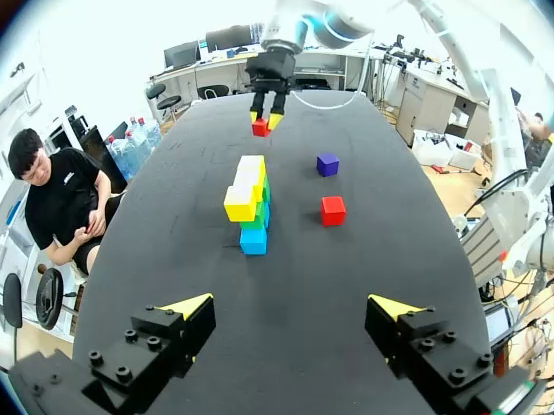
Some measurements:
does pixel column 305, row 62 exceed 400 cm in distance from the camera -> no
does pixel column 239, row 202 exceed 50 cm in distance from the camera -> no
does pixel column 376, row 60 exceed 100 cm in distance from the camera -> yes
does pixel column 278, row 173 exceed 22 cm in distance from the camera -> yes
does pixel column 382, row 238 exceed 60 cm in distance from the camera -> no
